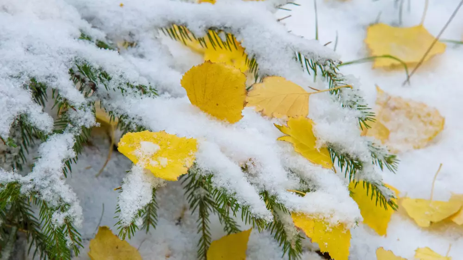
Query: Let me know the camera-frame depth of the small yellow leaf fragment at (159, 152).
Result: In this image, the depth of the small yellow leaf fragment at (159, 152) is roughly 22.3 centimetres.
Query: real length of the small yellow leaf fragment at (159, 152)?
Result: The overall length of the small yellow leaf fragment at (159, 152) works out to 4.2 centimetres.
